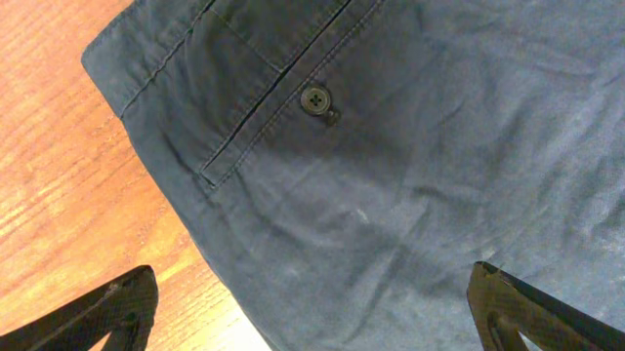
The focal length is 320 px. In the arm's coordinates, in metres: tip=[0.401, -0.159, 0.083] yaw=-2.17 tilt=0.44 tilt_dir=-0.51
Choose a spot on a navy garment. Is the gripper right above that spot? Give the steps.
Navy garment: pixel (344, 215)
Spot straight below the gripper: (315, 241)
Error right in the picture ≈ 0.015 m
Error up in the picture ≈ 0.014 m
Picture right, in the arm's axes = (cos(yaw), sin(yaw)) = (cos(-2.17), sin(-2.17)) = (-0.564, -0.826)
Picture up, in the arm's axes = (-sin(yaw), cos(yaw)) = (0.826, -0.564)
Move = error right * picture right + error up * picture up = 0.015 * (-0.564, -0.826) + 0.014 * (0.826, -0.564) = (0.003, -0.020) m
Goal = tip + move = (0.401, -0.159) + (0.003, -0.020) = (0.404, -0.179) m
Distance to move = sqrt(0.003^2 + (-0.020)^2) = 0.02022 m
Lined up (within 0.02 m)? 0.02022 >= 0.02, so no
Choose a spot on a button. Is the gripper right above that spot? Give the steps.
Button: pixel (315, 101)
Spot straight below the gripper: (315, 241)
Error right in the picture ≈ -0.001 m
Error up in the picture ≈ 0.073 m
Picture right, in the arm's axes = (cos(yaw), sin(yaw)) = (cos(-2.17), sin(-2.17)) = (-0.564, -0.826)
Picture up, in the arm's axes = (-sin(yaw), cos(yaw)) = (0.826, -0.564)
Move = error right * picture right + error up * picture up = -0.001 * (-0.564, -0.826) + 0.073 * (0.826, -0.564) = (0.061, -0.040) m
Goal = tip + move = (0.401, -0.159) + (0.061, -0.040) = (0.462, -0.199) m
Distance to move = sqrt(0.061^2 + (-0.040)^2) = 0.073 m
Lined up (within 0.02 m)? 0.073 >= 0.02, so no
